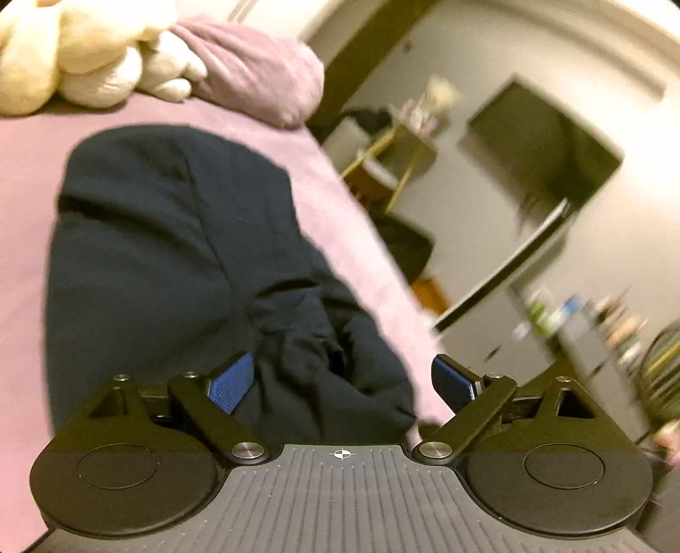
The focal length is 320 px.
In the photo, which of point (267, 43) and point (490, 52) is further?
point (490, 52)

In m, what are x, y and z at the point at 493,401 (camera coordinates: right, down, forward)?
(0.043, 0.034, 0.079)

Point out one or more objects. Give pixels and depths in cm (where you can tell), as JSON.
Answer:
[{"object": "cream plush toy", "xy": [85, 55]}, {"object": "navy garment", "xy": [170, 255]}, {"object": "pink pillow", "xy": [264, 72], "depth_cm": 66.7}, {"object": "dark screen", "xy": [540, 141], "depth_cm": 148.0}, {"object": "pink bed", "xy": [26, 170]}, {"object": "small gold-legged table", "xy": [402, 190], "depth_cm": 225.3}]

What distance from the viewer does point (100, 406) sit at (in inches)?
2.72

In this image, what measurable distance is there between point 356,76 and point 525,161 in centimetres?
212.3

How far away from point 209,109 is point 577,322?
5.260ft

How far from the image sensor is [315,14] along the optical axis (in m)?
1.521

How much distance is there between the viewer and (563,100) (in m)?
1.409

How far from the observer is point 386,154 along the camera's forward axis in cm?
228.5

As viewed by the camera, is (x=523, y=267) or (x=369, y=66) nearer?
(x=523, y=267)

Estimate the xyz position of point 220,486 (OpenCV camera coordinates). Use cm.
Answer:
(-2.4, 4.0, 5.0)

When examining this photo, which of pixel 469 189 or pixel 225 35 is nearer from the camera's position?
pixel 225 35

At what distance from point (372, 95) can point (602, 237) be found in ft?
7.596

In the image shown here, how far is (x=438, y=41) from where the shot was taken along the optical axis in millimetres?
2127

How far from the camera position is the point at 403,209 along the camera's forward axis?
87.79 inches

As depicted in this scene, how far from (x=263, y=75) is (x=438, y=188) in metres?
1.635

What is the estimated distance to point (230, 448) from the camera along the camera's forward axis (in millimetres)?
61

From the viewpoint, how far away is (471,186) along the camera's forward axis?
1.882 metres
